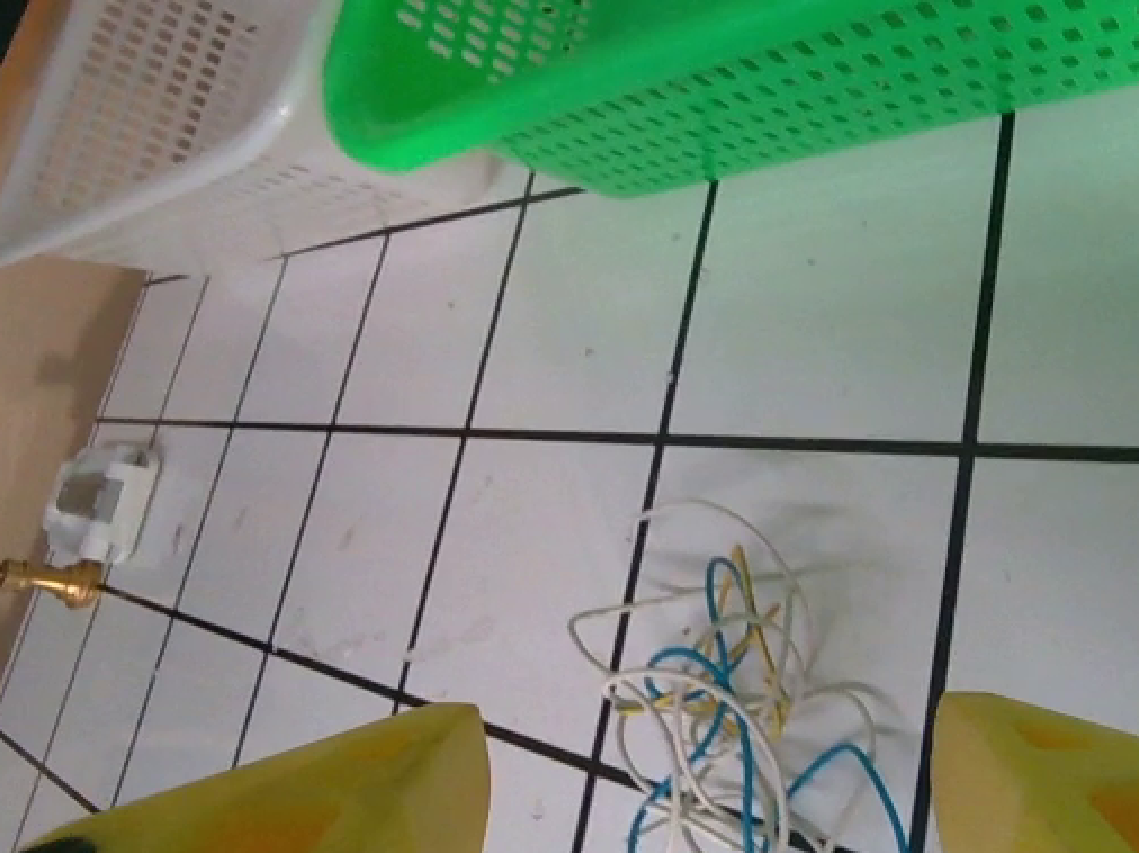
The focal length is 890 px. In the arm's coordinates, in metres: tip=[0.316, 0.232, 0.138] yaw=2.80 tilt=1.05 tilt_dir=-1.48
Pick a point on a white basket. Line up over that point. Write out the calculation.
White basket: pixel (214, 167)
Spot straight below the gripper: (1064, 788)
Gap right in the image ~ -0.209 m
Gap up in the image ~ 0.200 m
Image right, in the arm's axes = (cos(yaw), sin(yaw)) = (cos(2.80), sin(2.80)) = (-0.942, 0.335)
Image up, in the arm's axes = (-sin(yaw), cos(yaw)) = (-0.335, -0.942)
Move = gap right * image right + gap up * image up = -0.209 * (-0.942, 0.335) + 0.200 * (-0.335, -0.942) = (0.130, -0.258) m
Goal = tip + move = (0.316, 0.232) + (0.130, -0.258) = (0.446, -0.026) m
Distance to move = sqrt(0.130**2 + (-0.258)**2) = 0.289 m
Lined up before moving (within 0.02 m)? 0.289 >= 0.02, so no
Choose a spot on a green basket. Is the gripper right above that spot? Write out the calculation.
Green basket: pixel (633, 32)
Spot straight below the gripper: (1064, 788)
Gap right in the image ~ -0.029 m
Gap up in the image ~ 0.145 m
Image right, in the arm's axes = (cos(yaw), sin(yaw)) = (cos(2.80), sin(2.80)) = (-0.942, 0.335)
Image up, in the arm's axes = (-sin(yaw), cos(yaw)) = (-0.335, -0.942)
Move = gap right * image right + gap up * image up = -0.029 * (-0.942, 0.335) + 0.145 * (-0.335, -0.942) = (-0.021, -0.146) m
Goal = tip + move = (0.316, 0.232) + (-0.021, -0.146) = (0.295, 0.086) m
Distance to move = sqrt((-0.021)**2 + (-0.146)**2) = 0.148 m
Lined up (within 0.02 m)? 0.148 >= 0.02, so no
